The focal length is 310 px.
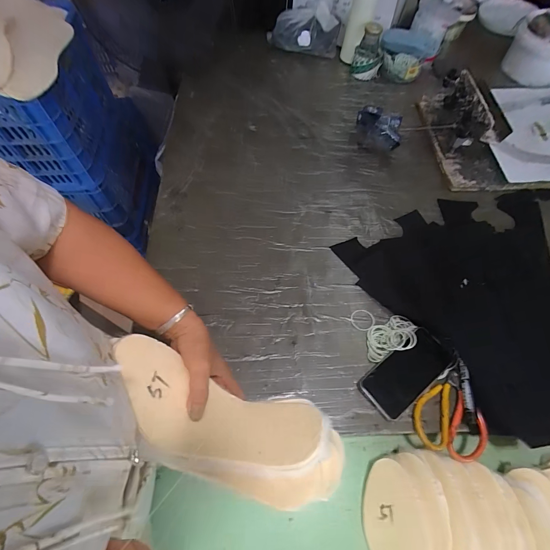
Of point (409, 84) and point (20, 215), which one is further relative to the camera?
point (409, 84)

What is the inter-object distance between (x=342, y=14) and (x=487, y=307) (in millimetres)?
979

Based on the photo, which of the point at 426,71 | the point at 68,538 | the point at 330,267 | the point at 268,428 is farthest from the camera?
the point at 426,71

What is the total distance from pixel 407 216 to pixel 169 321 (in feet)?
1.806

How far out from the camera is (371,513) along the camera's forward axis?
447 mm

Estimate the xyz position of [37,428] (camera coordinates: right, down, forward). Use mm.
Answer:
(-149, 96, 195)

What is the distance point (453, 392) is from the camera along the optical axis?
0.501 metres

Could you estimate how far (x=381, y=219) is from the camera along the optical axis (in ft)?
2.216

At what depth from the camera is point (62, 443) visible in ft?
0.664

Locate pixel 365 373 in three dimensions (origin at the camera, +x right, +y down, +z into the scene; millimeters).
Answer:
(150, 163, 512)

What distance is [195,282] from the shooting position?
0.591m

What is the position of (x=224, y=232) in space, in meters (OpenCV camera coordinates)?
(-0.105, -0.088, 0.648)

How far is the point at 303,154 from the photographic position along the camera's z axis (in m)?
0.774

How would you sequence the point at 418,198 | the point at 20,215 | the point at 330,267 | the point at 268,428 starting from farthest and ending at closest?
1. the point at 418,198
2. the point at 330,267
3. the point at 268,428
4. the point at 20,215

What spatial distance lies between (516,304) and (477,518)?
0.339 metres

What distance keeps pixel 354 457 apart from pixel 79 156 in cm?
97.2

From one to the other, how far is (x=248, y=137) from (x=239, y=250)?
1.152 ft

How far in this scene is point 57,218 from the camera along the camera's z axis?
12.87 inches

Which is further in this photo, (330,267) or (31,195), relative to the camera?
(330,267)

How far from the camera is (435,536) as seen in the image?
0.412 metres

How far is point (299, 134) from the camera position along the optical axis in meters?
0.795

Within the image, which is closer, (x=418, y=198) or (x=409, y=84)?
(x=418, y=198)

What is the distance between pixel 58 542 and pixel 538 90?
1301 mm
